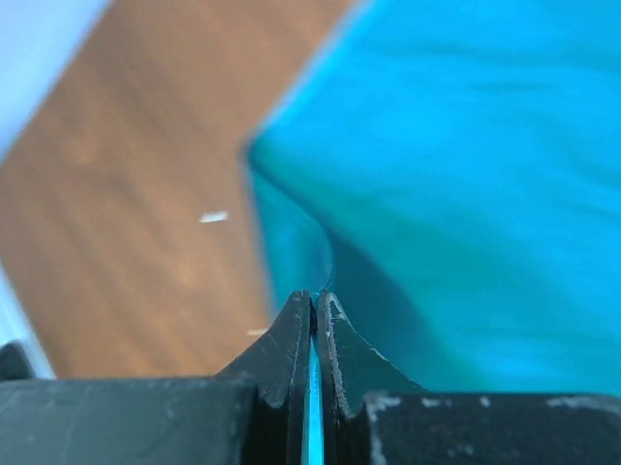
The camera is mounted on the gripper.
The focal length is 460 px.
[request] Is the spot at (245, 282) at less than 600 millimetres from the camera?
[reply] yes
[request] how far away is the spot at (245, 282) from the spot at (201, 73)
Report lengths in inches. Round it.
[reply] approximately 6 inches
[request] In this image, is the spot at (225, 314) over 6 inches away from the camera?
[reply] yes
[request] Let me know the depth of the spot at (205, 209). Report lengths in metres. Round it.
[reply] approximately 0.33 metres
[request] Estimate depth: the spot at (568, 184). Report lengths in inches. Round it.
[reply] approximately 9 inches
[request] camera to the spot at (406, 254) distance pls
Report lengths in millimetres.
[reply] approximately 263 millimetres
